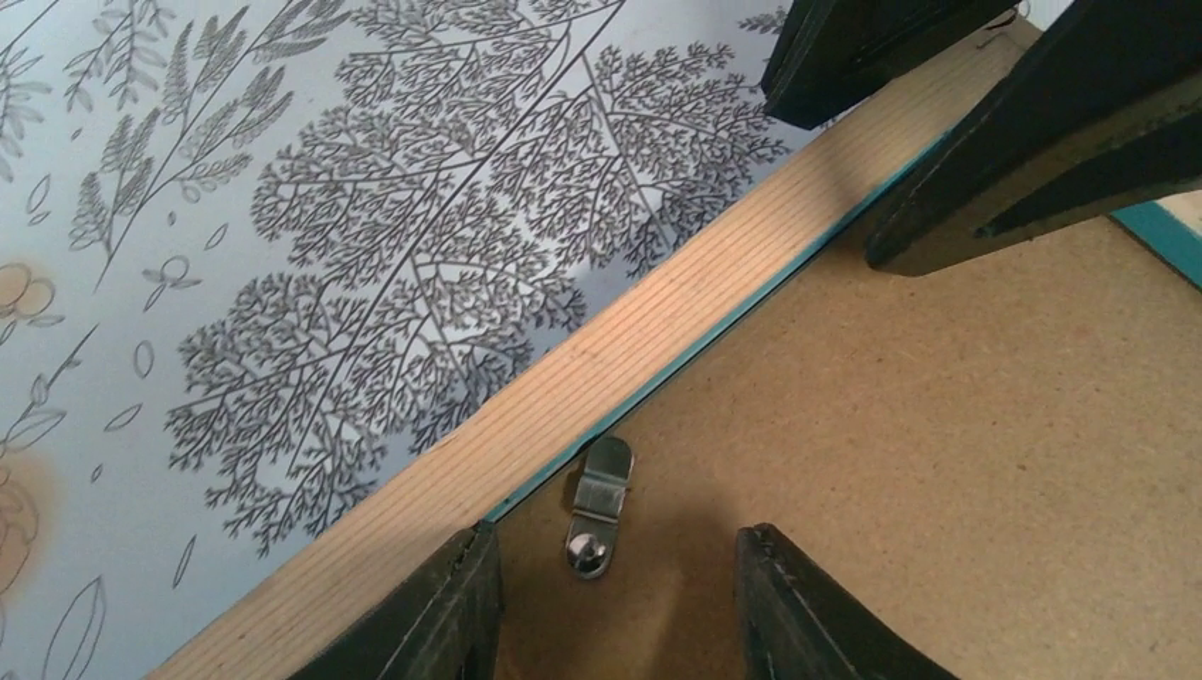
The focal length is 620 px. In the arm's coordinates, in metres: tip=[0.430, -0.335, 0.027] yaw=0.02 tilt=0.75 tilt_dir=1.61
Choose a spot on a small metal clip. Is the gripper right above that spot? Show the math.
Small metal clip: pixel (603, 485)
Where the gripper would land: (616, 559)
Error right in the image ≈ -0.002 m
Error up in the image ≈ 0.011 m
Image right, in the arm's axes = (cos(yaw), sin(yaw)) = (cos(0.02), sin(0.02)) = (1.000, 0.020)
Image up, in the arm's axes = (-sin(yaw), cos(yaw)) = (-0.020, 1.000)
Move = error right * image right + error up * image up = -0.002 * (1.000, 0.020) + 0.011 * (-0.020, 1.000) = (-0.002, 0.011) m
New position = tip + move = (0.430, -0.335) + (-0.002, 0.011) = (0.428, -0.324) m
Distance to move = sqrt((-0.002)^2 + 0.011^2) = 0.011 m
Lined up (within 0.02 m)? 0.011 < 0.02, so yes
